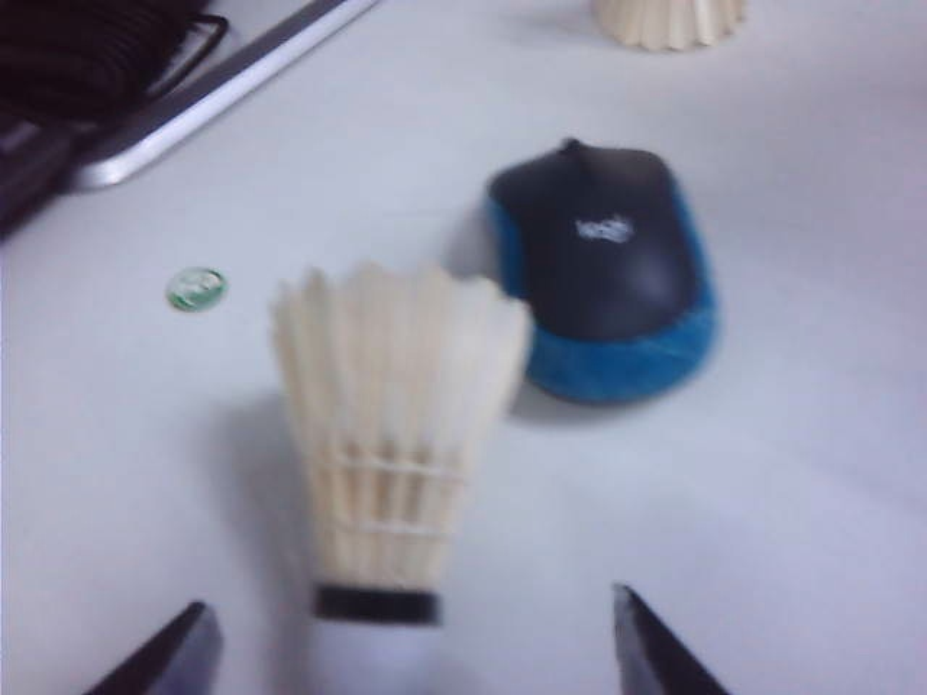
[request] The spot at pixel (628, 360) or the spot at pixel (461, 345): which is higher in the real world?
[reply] spot at pixel (461, 345)
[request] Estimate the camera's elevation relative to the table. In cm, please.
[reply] 15.4
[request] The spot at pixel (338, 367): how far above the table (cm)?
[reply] 5.0
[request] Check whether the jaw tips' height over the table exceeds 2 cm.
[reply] yes
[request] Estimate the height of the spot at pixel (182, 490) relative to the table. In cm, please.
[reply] 0.0
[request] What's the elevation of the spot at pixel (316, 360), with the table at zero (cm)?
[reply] 4.9
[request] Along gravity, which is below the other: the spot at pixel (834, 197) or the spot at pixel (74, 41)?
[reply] spot at pixel (834, 197)
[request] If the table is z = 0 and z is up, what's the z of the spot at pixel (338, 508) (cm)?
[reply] 3.4
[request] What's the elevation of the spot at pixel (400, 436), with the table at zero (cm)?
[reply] 4.2
